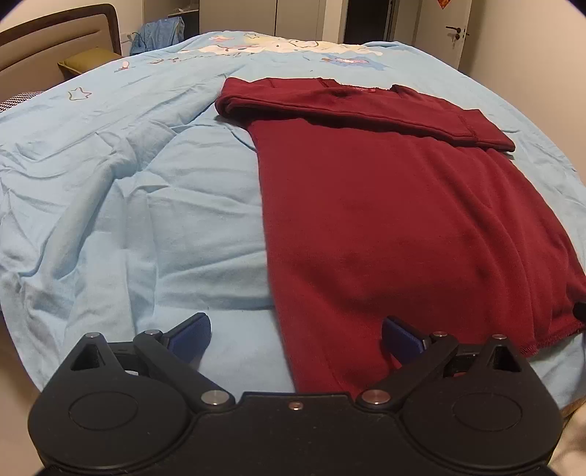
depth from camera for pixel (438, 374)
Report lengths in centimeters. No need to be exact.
7 cm

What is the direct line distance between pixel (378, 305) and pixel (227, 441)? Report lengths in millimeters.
128 mm

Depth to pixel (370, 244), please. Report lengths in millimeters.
183 mm

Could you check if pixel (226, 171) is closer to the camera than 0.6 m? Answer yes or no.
yes

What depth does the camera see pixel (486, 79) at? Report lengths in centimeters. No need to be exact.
167 cm

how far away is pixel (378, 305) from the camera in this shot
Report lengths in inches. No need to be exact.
6 in

